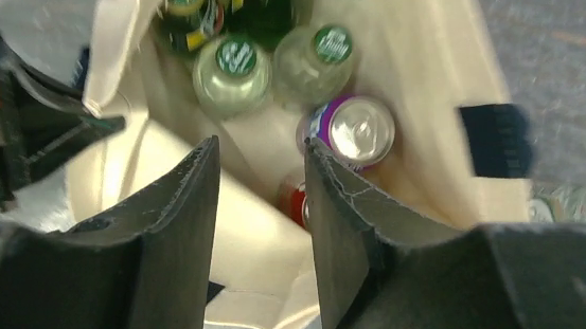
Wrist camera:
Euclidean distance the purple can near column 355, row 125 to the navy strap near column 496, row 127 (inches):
5
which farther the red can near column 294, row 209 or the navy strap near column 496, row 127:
red can
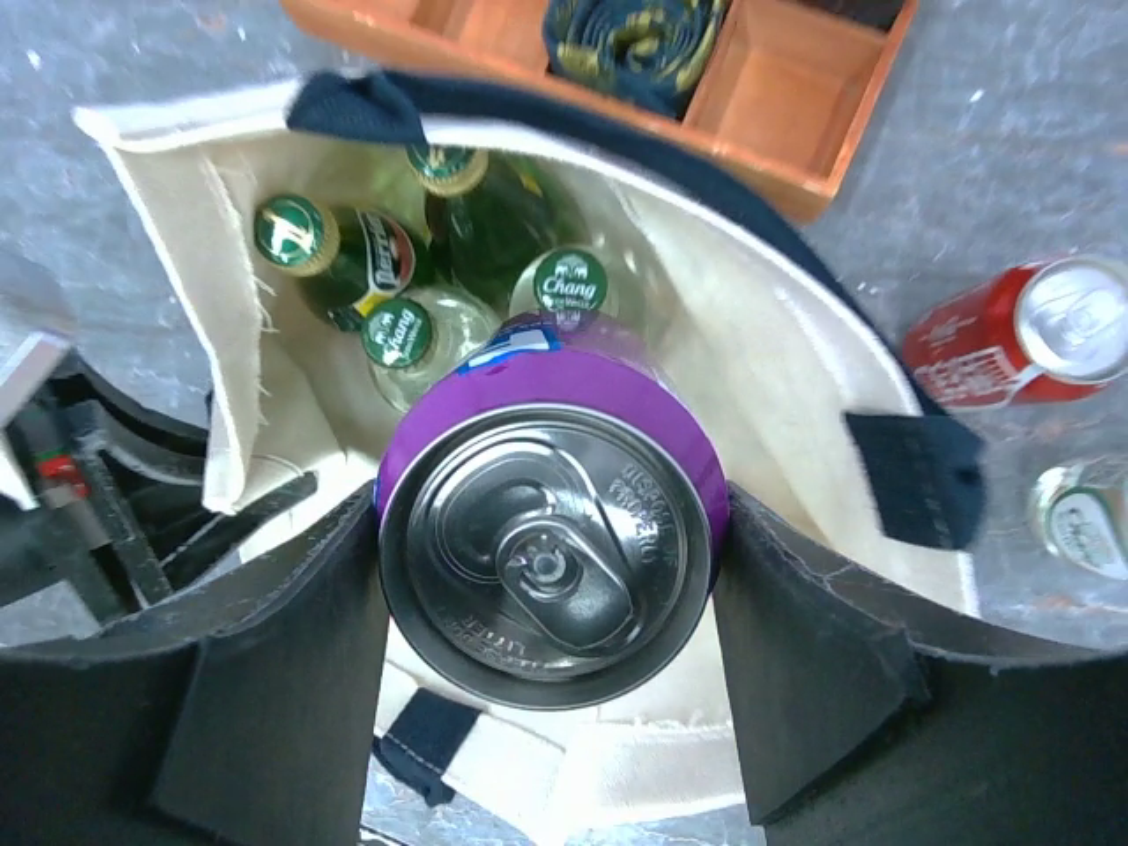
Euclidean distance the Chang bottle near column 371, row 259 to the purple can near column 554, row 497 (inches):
8
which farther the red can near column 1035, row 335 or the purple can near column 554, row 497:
red can
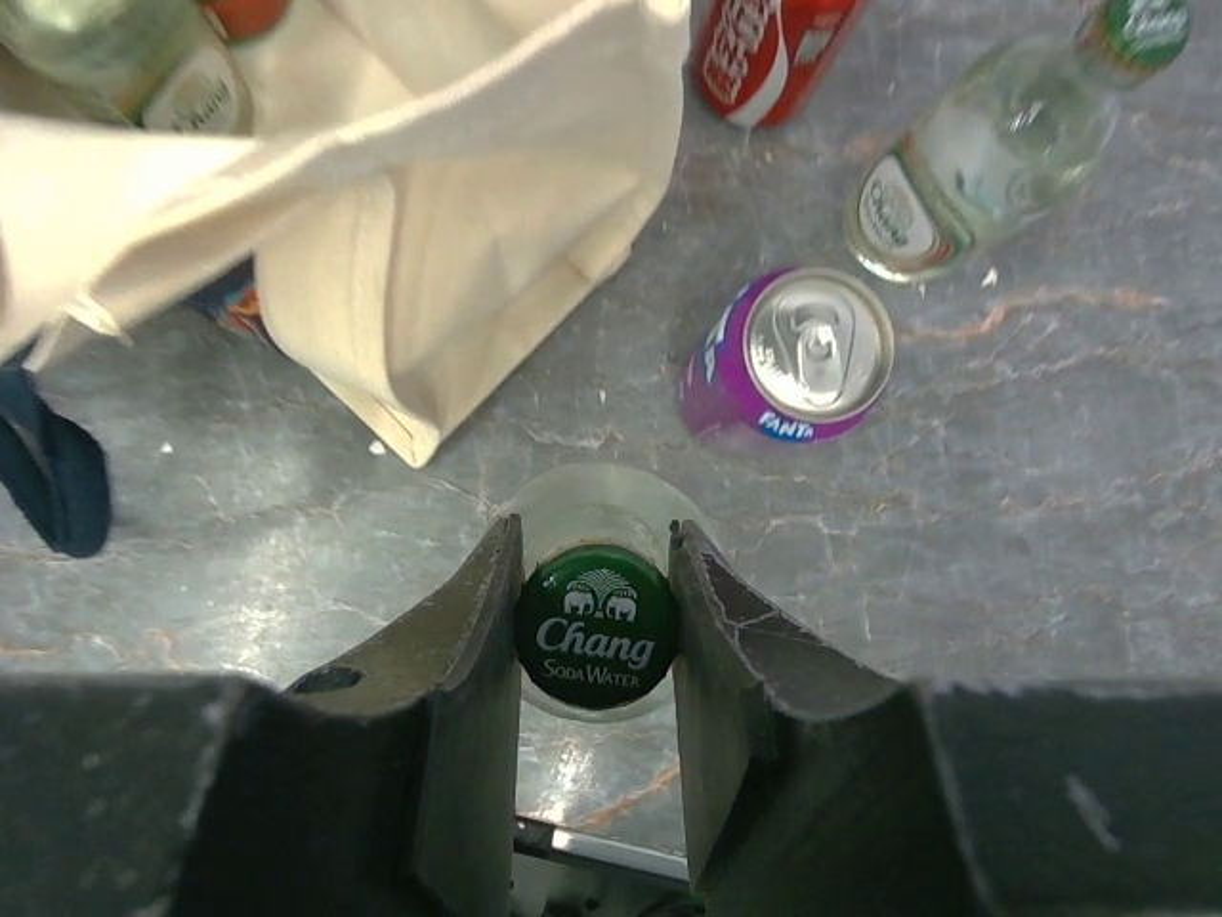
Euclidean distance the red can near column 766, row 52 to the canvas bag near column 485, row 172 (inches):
6
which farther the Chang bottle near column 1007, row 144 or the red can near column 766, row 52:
red can
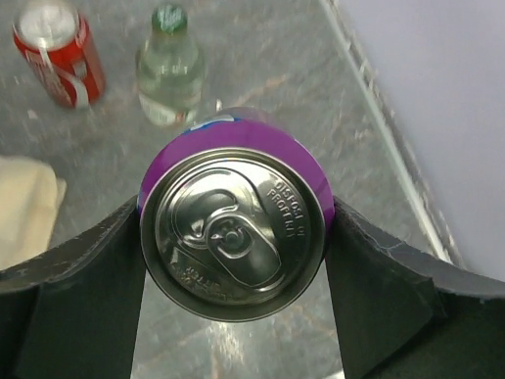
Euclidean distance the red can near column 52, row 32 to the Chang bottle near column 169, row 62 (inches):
4
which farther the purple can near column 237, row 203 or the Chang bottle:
Chang bottle
